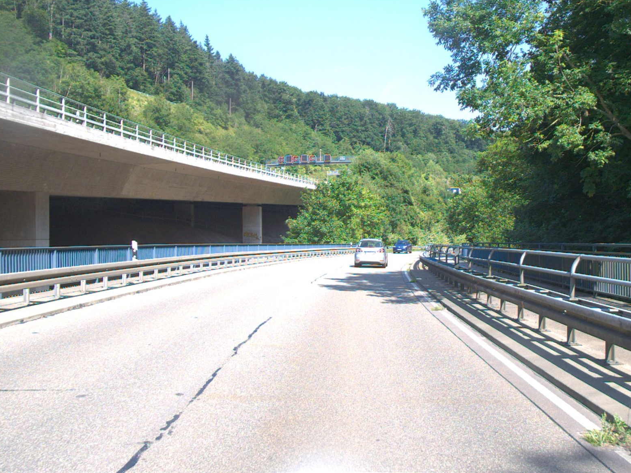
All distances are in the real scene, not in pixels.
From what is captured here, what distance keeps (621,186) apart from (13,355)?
14.9 metres

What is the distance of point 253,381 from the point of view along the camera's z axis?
700cm

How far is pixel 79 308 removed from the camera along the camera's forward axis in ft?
43.1

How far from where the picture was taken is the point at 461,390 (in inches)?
263

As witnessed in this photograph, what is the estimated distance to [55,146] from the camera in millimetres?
36186

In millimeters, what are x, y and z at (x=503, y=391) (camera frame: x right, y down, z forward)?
(1944, 1532, 6706)

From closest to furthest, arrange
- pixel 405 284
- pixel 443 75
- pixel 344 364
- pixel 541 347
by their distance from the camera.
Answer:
pixel 344 364 → pixel 541 347 → pixel 443 75 → pixel 405 284

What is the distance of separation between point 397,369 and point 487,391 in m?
1.36

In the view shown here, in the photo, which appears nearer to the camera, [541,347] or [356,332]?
[541,347]

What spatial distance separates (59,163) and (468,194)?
2733cm

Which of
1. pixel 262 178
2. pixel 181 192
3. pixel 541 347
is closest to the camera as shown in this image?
pixel 541 347

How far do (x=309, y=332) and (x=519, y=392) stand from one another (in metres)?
4.55

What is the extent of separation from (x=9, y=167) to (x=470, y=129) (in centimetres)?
2953

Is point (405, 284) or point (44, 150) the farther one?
point (44, 150)

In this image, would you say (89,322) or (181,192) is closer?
(89,322)

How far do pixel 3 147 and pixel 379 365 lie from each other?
101ft

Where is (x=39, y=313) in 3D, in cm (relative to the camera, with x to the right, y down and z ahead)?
(-486, 129, 1182)

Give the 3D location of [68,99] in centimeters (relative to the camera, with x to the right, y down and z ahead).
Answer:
(-1185, -628, 3209)

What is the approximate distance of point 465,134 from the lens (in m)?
12.5

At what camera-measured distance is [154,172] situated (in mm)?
54623

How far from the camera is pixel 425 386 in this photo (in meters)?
6.88

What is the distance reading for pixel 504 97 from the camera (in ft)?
42.9

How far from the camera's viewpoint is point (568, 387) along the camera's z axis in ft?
21.8
